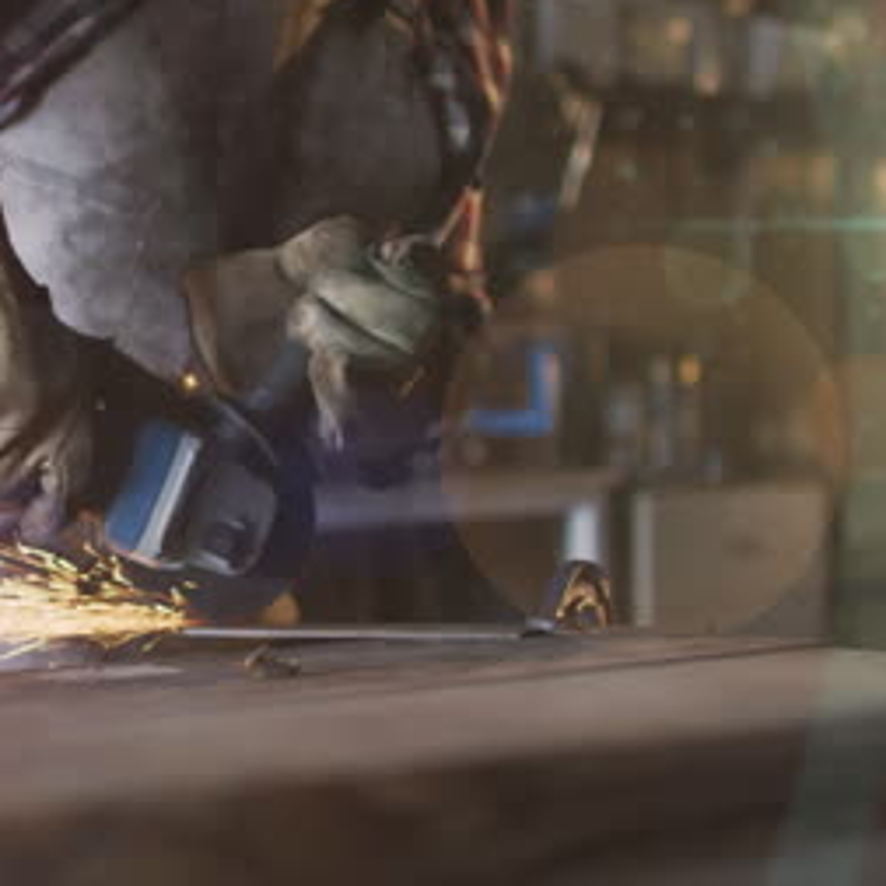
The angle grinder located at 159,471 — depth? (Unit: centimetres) I'd say 133.4 centimetres.
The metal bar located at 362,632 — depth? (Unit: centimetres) I'd say 131.9 centimetres.
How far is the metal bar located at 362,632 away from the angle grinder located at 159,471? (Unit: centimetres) Approximately 13.8 centimetres.
